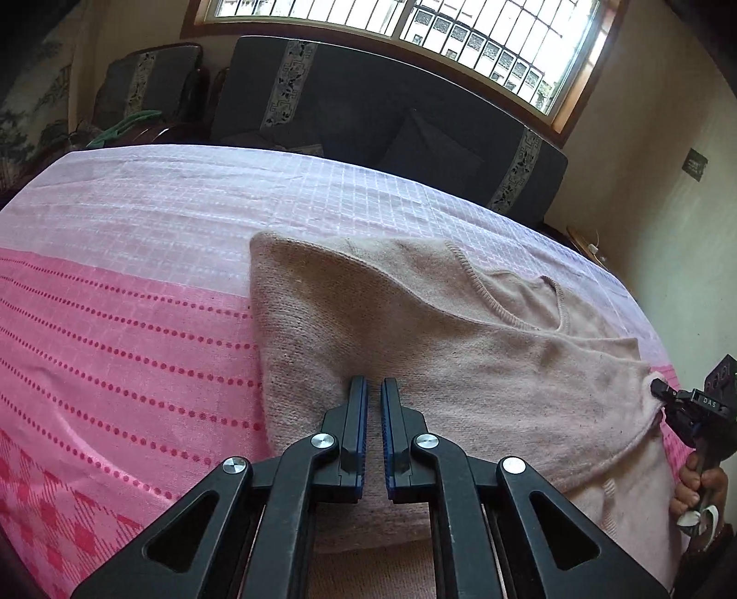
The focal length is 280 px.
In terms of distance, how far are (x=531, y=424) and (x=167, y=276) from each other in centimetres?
24.2

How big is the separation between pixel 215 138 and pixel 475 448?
1.226 meters

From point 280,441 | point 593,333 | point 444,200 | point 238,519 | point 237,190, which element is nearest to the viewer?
point 238,519

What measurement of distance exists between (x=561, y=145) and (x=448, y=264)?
1.498m

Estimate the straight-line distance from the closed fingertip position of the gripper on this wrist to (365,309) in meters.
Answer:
0.037

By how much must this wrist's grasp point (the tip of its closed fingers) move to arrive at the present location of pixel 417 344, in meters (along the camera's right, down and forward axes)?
(0.025, -0.017, 0.020)

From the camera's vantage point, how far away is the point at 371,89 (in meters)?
0.796

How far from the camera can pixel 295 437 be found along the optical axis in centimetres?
9.8

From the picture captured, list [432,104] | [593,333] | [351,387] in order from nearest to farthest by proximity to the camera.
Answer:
1. [351,387]
2. [593,333]
3. [432,104]

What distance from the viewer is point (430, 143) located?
873 millimetres

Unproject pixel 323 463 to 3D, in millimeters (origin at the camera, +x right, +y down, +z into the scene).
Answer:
(-14, 44, 74)

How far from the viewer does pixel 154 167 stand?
8.40 inches

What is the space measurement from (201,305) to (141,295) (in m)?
0.042

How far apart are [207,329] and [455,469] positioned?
131 millimetres

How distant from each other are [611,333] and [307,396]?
1.306ft

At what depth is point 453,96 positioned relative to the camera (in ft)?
2.662

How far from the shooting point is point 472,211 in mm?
361

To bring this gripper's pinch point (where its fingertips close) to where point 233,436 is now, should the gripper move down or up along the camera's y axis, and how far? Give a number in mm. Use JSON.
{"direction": "down", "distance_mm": 19}

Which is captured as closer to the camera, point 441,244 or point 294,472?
point 294,472

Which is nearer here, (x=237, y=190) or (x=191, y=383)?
(x=191, y=383)

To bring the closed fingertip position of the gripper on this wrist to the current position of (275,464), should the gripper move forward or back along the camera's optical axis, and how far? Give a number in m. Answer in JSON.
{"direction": "back", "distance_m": 0.058}

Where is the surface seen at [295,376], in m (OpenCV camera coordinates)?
(-0.030, 0.026, 0.110)

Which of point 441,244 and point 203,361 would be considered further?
point 441,244

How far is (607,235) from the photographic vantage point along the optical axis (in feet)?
4.144

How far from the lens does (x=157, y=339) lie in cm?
11.7

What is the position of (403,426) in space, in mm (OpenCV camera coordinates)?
(12, 39, 92)

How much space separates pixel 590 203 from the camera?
1212 millimetres
